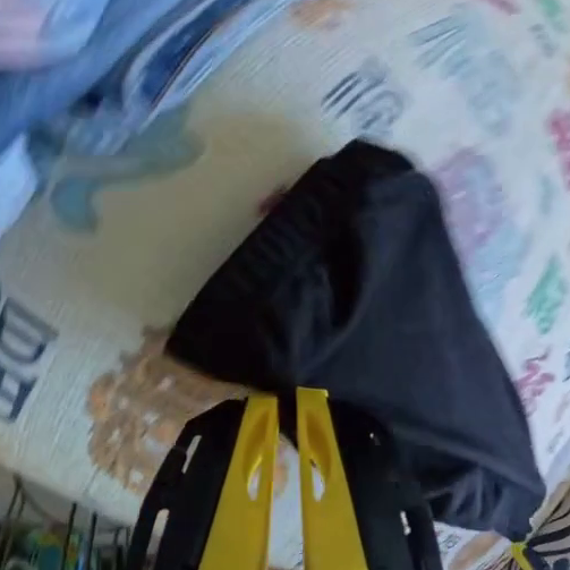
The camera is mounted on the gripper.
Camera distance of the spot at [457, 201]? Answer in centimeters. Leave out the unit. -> 29.5
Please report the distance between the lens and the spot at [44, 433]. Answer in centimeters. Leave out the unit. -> 19.6
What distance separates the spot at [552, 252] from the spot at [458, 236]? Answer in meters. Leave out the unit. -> 0.213
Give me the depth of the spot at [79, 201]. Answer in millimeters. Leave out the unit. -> 204
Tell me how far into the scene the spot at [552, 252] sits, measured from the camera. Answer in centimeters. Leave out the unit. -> 36.6
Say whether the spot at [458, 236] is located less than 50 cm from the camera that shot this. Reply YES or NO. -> YES
